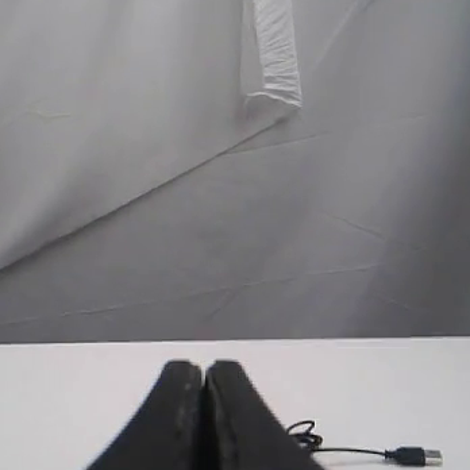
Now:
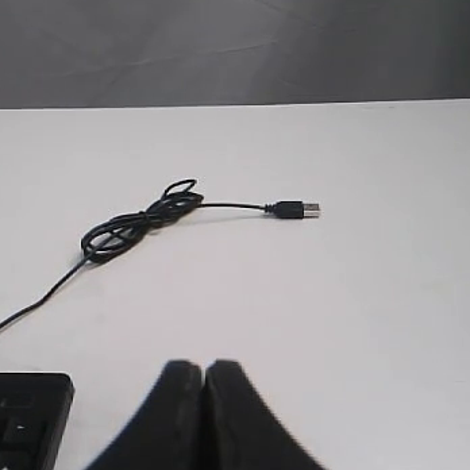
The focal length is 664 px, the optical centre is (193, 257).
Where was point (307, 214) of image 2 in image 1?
[428, 461]
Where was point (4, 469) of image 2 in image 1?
out of view
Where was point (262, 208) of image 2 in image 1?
[382, 454]
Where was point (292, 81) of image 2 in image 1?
[400, 300]
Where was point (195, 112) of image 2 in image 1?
[309, 346]
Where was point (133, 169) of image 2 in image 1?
hidden
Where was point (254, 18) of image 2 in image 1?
[360, 244]
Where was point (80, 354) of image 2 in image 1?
out of view
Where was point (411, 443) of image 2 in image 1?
out of view
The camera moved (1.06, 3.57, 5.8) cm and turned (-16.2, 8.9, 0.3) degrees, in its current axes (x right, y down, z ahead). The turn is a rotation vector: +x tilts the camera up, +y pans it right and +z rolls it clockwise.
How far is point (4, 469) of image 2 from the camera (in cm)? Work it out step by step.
In image 1: out of view, so can't triangulate
Depth by eye ≈ 29.5 cm
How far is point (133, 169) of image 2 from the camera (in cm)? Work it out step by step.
In image 1: hidden, so can't triangulate
Depth by eye ≈ 58.9 cm
